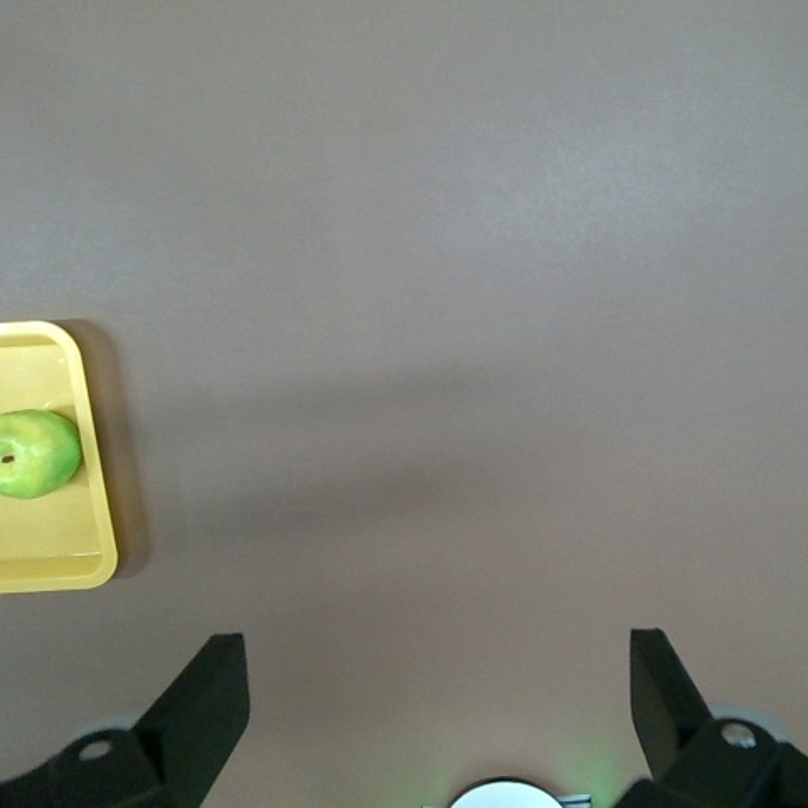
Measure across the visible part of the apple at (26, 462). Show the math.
Physical size ≈ 7.8 cm
Edge pixels: (20, 412), (31, 499)
Size in pixels = √((31 − 20)² + (499 − 412)²) = 88 px
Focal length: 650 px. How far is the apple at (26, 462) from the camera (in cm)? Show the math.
Distance from the camera = focal length × physical size ÷ size in pixels = 650 × 7.8 ÷ 88 = 57.6 cm
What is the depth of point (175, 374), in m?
0.62
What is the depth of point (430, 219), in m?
0.59
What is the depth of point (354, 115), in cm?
57.0
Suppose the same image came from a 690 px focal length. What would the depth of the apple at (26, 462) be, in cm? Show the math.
Distance from the camera = focal length × physical size ÷ size in pixels = 690 × 7.8 ÷ 88 = 61.2 cm
